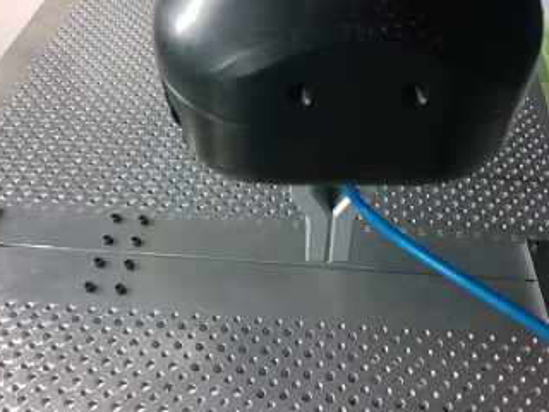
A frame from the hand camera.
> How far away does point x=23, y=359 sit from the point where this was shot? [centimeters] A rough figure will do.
47
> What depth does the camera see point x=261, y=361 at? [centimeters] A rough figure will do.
47
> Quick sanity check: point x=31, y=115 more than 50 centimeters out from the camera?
Yes.
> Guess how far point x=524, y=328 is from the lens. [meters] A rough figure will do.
0.49
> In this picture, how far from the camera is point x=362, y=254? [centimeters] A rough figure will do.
55
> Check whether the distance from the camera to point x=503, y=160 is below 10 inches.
No.
